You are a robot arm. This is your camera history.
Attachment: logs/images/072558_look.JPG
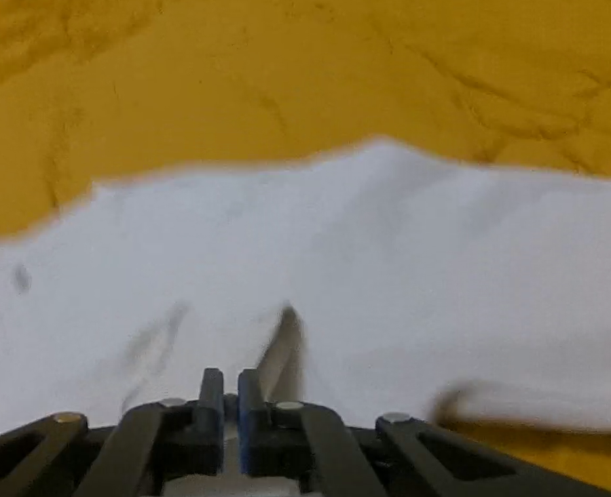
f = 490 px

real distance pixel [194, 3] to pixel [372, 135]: 514 mm
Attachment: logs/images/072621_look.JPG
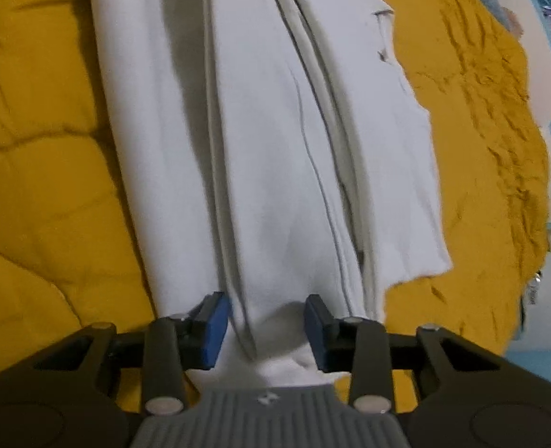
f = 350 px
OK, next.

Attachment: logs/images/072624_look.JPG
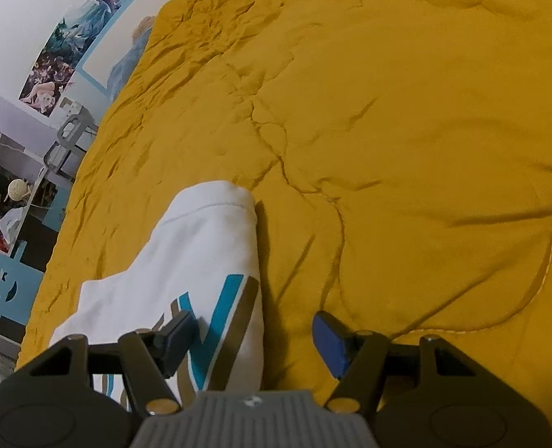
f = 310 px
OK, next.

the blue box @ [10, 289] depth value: 1353 mm
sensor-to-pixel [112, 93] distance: 1145 mm
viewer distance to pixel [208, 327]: 133 mm
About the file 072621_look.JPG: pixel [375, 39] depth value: 410 mm
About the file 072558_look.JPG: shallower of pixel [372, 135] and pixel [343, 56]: Pixel [372, 135]
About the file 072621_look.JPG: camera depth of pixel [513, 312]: 894 mm
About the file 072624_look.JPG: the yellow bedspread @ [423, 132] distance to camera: 152 mm
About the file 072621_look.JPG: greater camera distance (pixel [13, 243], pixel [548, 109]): Pixel [548, 109]
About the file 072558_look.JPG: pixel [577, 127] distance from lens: 298 mm
